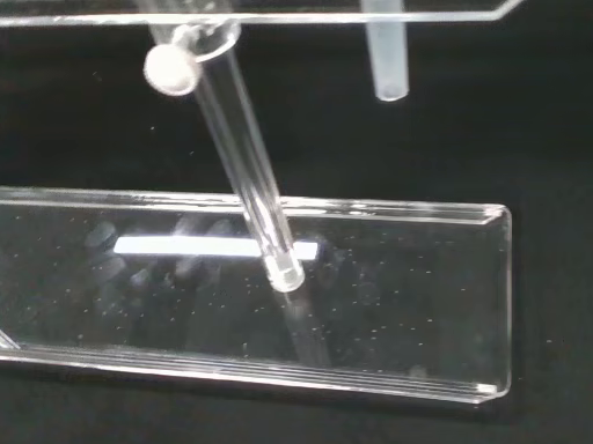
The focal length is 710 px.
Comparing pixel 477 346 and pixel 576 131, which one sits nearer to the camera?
pixel 477 346

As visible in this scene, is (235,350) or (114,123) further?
(114,123)

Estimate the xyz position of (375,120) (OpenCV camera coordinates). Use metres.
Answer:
(0.043, -0.055, 0.384)

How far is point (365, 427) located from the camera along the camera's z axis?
11.04 inches

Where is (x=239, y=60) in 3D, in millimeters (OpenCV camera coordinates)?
(-35, -98, 435)

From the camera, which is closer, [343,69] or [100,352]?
[100,352]

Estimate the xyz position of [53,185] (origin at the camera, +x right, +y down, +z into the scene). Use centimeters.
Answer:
(-13.2, -2.0, 39.4)

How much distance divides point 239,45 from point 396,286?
0.21m

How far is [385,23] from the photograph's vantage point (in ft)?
0.67

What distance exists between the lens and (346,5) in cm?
15.7

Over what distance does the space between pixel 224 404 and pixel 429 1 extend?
200 millimetres

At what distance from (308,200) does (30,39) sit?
247 mm

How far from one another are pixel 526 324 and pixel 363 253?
0.258ft

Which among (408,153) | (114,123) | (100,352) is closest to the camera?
(100,352)

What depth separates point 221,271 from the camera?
0.34 m

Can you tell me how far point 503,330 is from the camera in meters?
0.29

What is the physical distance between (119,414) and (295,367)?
0.253ft

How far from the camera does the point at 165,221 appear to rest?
14.20 inches

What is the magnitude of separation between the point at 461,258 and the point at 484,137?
80 mm

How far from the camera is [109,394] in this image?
1.015ft

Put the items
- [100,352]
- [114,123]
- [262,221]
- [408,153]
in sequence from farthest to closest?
[114,123]
[408,153]
[100,352]
[262,221]

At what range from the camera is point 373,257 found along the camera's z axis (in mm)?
325

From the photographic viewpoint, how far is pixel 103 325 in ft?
1.08
